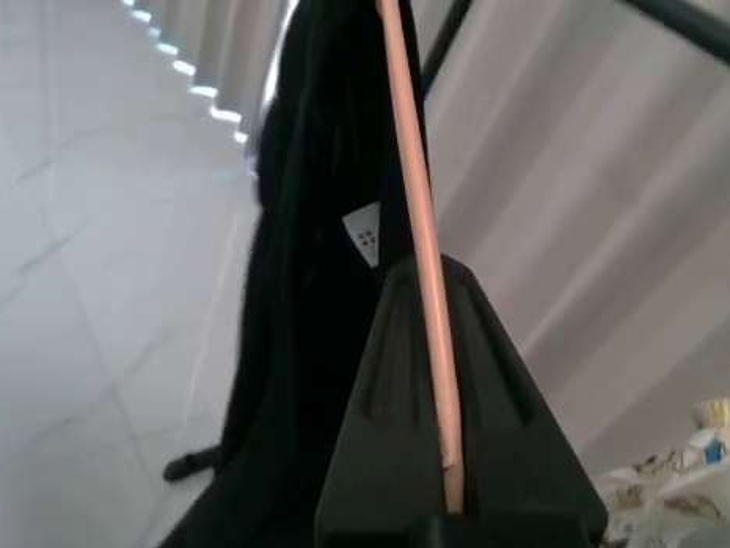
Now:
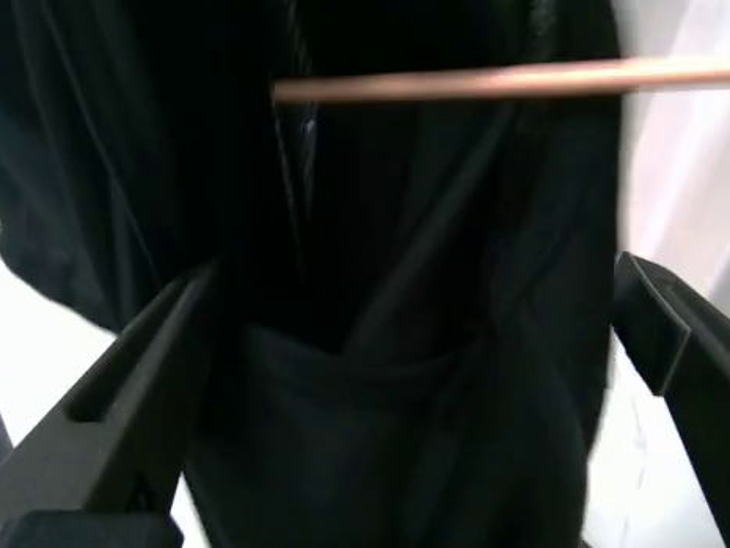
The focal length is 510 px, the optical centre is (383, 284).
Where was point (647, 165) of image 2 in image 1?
[496, 248]
